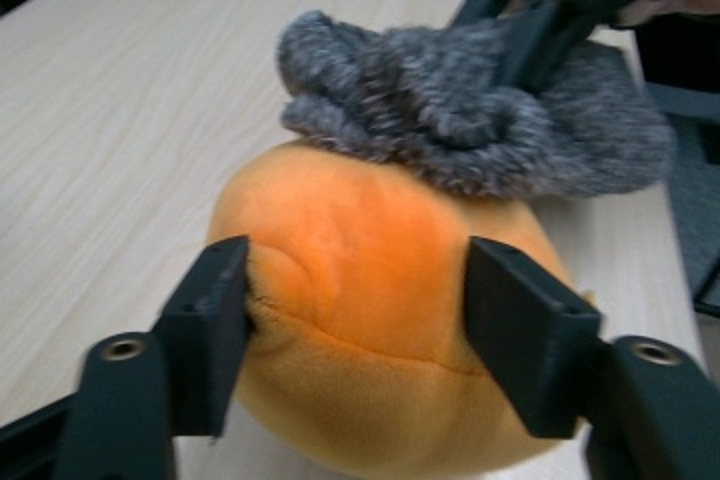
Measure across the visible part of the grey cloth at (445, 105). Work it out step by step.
Physical size ≈ 12.5 cm
Endpoints: (292, 99), (660, 115)
Apparent size = sqrt((660 - 292)^2 + (115 - 99)^2) = 368 px
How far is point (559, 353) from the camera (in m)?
0.070
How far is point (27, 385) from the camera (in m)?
0.199
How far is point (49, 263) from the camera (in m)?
0.243
